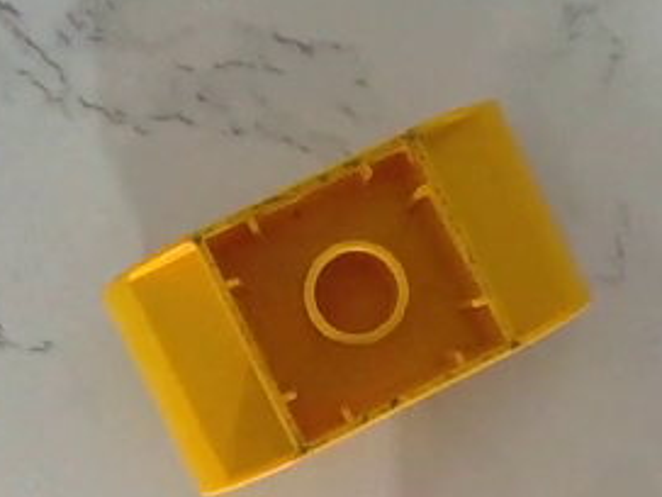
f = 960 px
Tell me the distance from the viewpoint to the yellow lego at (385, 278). roughly 12.4 centimetres
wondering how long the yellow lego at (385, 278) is roughly 5.8 centimetres
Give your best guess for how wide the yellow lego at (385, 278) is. roughly 3.1 centimetres
